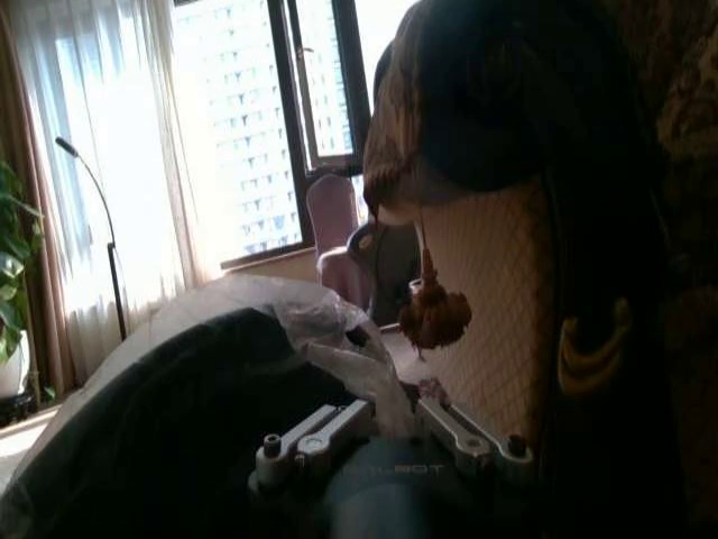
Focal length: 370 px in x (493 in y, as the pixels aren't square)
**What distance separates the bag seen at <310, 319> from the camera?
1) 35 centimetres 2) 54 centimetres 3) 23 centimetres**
3

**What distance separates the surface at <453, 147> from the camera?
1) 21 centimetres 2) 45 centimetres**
2

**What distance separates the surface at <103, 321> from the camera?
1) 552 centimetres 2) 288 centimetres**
2

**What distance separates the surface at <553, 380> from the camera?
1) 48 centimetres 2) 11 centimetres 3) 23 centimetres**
1

